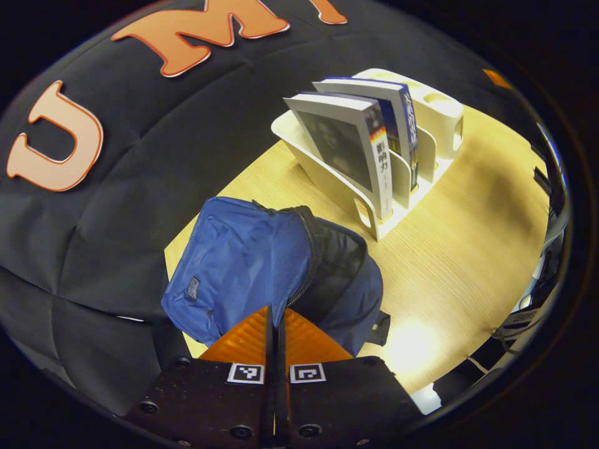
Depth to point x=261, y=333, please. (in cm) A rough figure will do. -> roughly 10 cm
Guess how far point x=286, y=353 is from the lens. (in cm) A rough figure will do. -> roughly 8 cm
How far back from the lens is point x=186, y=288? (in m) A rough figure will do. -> roughly 0.36 m
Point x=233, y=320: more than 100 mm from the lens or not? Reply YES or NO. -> YES
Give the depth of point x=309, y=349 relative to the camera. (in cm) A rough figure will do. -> roughly 8 cm
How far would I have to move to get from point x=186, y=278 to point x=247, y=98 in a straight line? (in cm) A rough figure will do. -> roughly 54 cm
